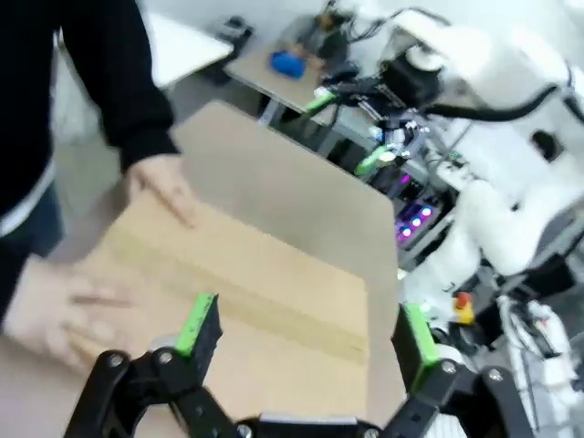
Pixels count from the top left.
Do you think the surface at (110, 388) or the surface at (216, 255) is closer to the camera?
The surface at (110, 388) is in front.
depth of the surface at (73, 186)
Roughly 133.5 cm.
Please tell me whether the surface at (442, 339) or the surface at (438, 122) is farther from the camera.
The surface at (438, 122).
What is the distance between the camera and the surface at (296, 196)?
I'd say 73.0 cm.
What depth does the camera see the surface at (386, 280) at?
That's 67.7 cm.
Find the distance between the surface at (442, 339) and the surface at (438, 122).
My estimate is 204.4 cm.
